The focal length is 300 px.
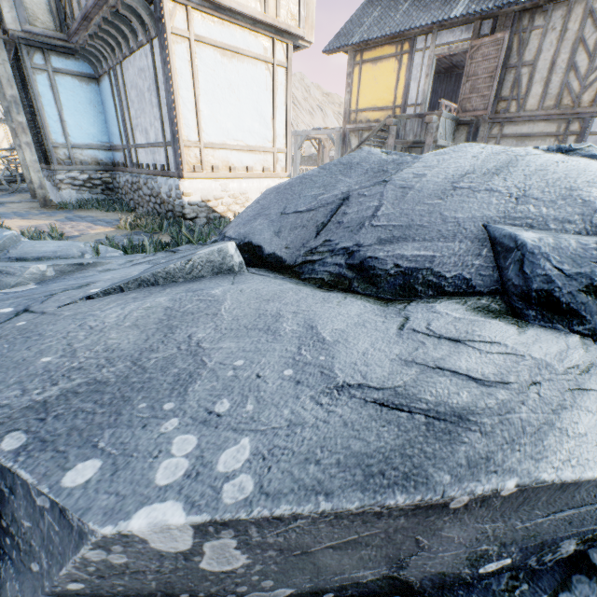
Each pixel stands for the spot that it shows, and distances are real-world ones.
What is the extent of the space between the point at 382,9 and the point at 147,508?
17.7 m

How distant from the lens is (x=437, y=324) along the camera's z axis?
2.35 m

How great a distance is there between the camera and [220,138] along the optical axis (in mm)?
6512

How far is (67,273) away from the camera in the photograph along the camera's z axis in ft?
10.3

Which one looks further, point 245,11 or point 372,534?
point 245,11

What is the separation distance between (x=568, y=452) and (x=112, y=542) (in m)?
2.14

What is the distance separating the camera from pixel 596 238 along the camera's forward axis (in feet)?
8.37

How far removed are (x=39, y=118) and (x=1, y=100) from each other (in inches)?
112

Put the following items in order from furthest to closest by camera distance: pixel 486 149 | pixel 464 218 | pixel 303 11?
pixel 303 11 > pixel 486 149 > pixel 464 218

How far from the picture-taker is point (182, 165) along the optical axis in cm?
612

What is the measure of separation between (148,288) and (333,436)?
6.38 feet

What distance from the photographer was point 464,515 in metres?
1.45

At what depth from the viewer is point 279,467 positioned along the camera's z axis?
1.38 metres

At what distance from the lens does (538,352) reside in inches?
80.5

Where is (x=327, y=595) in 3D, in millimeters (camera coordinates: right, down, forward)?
(188, 1896, 1905)

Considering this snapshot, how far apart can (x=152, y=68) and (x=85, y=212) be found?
429cm

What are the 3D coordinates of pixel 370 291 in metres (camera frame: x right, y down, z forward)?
(0.72, -0.07, 2.97)

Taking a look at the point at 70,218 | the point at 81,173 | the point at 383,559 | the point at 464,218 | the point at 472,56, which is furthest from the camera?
the point at 472,56

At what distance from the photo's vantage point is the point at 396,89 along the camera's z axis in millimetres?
12000

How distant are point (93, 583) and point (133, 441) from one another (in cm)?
63

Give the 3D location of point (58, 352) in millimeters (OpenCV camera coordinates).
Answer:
(-1469, 328, 1825)

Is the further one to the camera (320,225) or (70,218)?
(70,218)

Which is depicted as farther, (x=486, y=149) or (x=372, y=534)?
(x=486, y=149)
